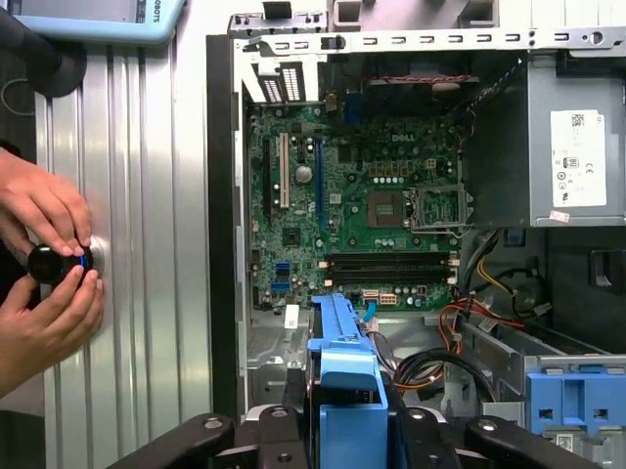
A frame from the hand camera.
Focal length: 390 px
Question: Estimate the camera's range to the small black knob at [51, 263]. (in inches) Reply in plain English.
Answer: That's 17.0 in.

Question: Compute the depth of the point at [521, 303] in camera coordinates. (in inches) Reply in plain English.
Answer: 17.9 in or so.

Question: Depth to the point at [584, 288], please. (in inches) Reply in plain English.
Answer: 15.2 in.

